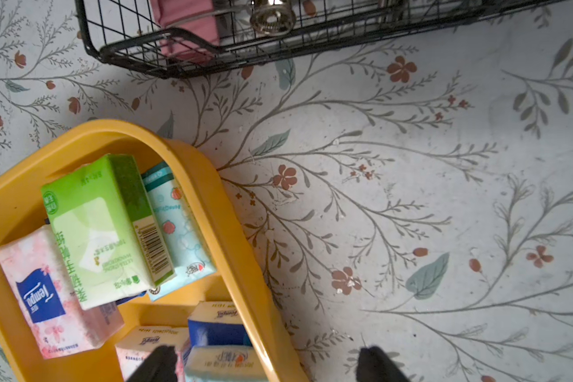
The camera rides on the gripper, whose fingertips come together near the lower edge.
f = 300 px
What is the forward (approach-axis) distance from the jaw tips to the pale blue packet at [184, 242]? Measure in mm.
96 mm
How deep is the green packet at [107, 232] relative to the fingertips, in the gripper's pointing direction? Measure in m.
0.076 m
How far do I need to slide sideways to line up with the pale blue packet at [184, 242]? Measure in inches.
left by 2.2 in
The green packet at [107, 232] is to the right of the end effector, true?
no
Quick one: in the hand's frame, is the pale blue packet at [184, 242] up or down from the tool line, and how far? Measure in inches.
down by 1.0 in
